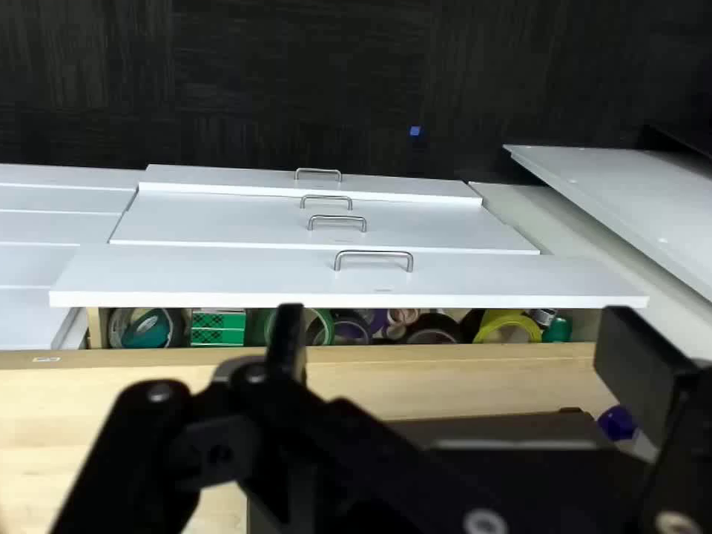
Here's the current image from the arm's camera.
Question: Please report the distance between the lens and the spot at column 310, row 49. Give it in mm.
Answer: 1309

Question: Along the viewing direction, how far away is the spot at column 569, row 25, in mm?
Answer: 1382

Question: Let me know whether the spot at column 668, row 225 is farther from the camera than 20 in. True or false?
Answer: True.

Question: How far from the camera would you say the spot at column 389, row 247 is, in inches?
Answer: 37.5

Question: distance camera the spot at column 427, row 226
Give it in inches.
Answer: 43.0

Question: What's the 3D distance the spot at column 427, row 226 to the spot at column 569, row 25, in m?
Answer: 0.722

